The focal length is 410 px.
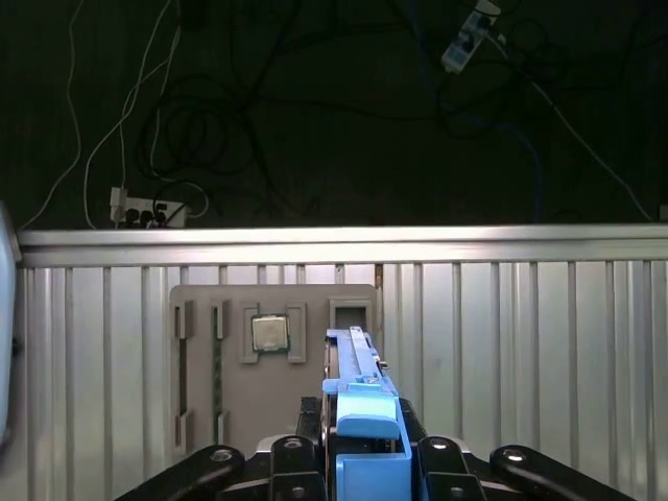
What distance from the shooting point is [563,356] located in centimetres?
42.3

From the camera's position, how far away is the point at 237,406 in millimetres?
412

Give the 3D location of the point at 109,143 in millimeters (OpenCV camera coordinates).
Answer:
(-700, -350, 1273)

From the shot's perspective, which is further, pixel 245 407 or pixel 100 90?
pixel 100 90

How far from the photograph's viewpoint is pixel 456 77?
1260 mm

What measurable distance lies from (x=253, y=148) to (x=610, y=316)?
3.508ft

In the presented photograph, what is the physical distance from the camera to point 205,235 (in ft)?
1.39

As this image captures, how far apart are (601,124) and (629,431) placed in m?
1.16

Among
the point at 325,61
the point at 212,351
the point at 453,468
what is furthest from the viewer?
the point at 325,61

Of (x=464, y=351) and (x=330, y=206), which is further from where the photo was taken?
(x=330, y=206)

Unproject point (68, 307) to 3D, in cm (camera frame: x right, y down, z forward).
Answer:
(-27.5, 5.3, 42.3)

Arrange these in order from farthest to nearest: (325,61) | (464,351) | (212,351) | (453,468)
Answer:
(325,61), (464,351), (212,351), (453,468)

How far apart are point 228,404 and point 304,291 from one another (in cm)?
13.6

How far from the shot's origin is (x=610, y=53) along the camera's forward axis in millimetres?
1267

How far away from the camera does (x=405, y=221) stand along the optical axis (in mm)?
1258

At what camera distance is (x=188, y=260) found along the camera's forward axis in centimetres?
42.2

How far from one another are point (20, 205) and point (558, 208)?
1.67 metres

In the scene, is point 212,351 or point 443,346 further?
point 443,346

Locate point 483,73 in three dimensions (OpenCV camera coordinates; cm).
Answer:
(46.0, -56.1, 126.0)

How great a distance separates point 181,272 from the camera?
423 mm

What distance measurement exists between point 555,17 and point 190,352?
1449mm

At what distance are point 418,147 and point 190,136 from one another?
701 mm

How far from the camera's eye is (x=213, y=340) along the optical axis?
1.278 ft
